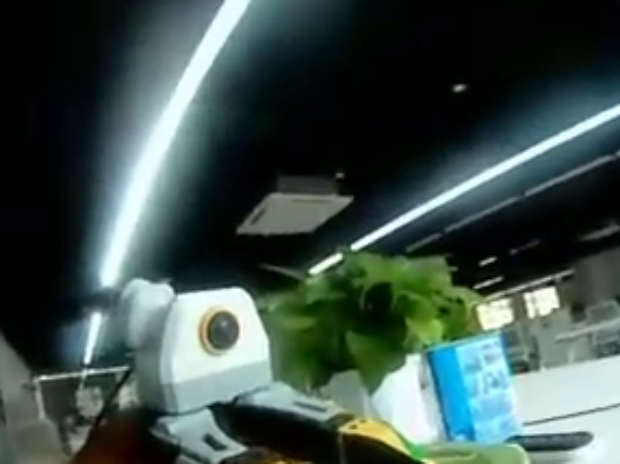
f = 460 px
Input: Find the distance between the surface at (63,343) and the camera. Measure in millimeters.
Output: It's roughly 5319 millimeters from the lens.
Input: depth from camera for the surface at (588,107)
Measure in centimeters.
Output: Looks like 331.6 centimeters.
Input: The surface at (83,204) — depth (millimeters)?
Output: I'd say 3730 millimeters.
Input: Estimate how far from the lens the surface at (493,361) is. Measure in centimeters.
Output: That's 50.7 centimeters.
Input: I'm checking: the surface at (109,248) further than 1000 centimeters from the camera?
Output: no
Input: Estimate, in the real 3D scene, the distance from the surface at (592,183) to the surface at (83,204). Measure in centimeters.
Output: Somewhere around 519.8 centimeters.
